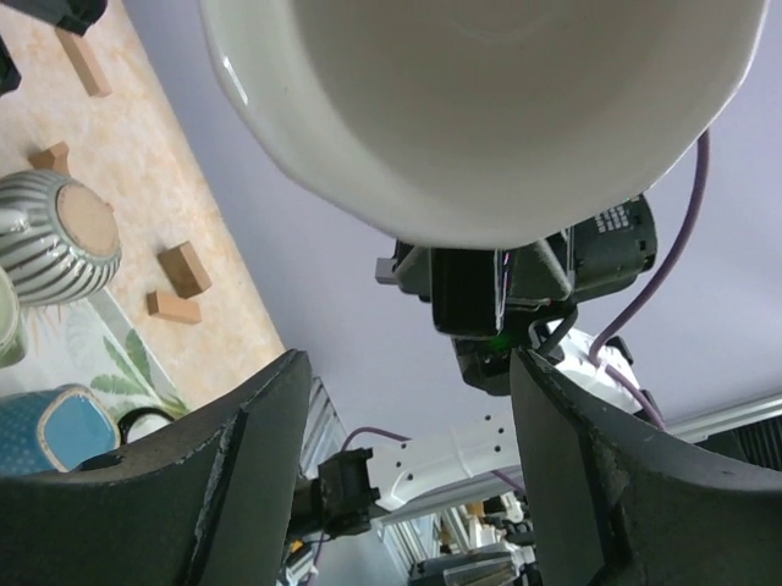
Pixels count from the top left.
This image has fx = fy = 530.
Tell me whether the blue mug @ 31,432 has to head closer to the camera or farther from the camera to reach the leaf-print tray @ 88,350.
farther
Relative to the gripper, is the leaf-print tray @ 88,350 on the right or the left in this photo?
left
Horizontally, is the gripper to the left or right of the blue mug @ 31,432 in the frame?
right
